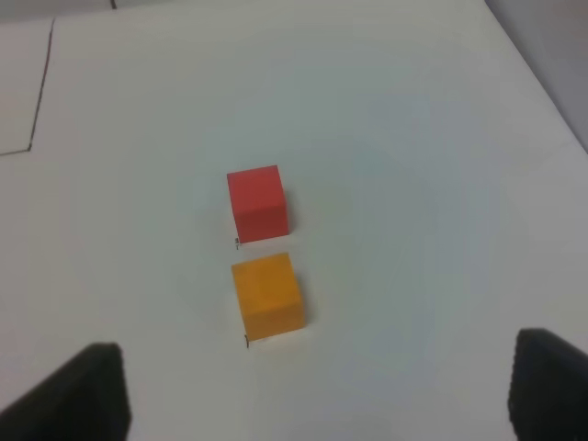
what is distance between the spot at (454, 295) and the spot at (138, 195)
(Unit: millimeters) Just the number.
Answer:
276
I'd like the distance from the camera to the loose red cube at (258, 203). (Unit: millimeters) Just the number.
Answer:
416
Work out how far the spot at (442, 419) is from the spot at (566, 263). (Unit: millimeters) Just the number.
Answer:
163
